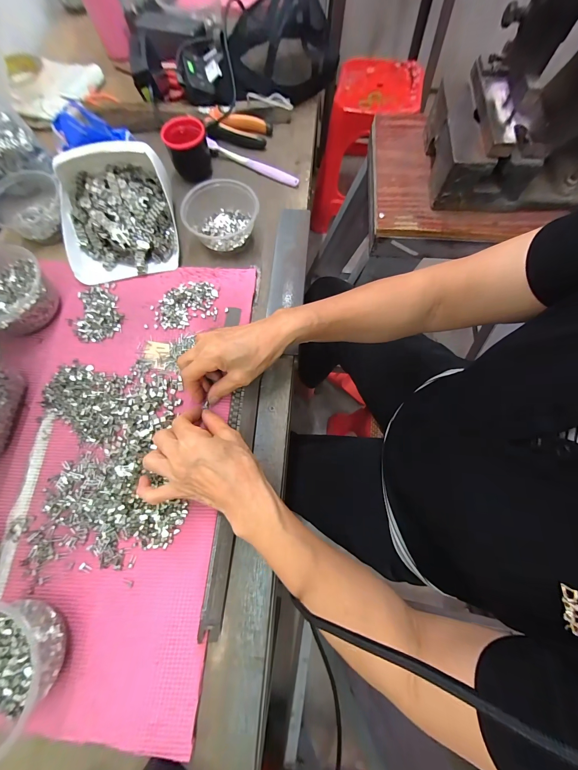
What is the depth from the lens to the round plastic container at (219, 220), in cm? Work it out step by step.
Opposite edges: (179, 213), (258, 213)
True size parallel to the image plane ≈ 11.6 cm
Size in the image = 258 - 179 = 79 px
Focal length ≈ 290 px
Depth = focal length * true size / size in the image = 290 * 11.6 / 79 = 42.6 cm
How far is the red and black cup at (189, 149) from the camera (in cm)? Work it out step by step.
Opposite edges: (177, 116), (199, 182)
True size parallel to the image plane ≈ 11.5 cm
Size in the image = sqrt((199 - 177)^2 + (182 - 116)^2) = 70 px
Depth = focal length * true size / size in the image = 290 * 11.5 / 70 = 47.6 cm
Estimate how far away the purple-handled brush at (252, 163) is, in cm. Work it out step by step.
Opposite edges: (207, 143), (298, 185)
True size parallel to the image plane ≈ 17.0 cm
Size in the image = sqrt((298 - 207)^2 + (185 - 143)^2) = 100 px
Depth = focal length * true size / size in the image = 290 * 17.0 / 100 = 49.3 cm
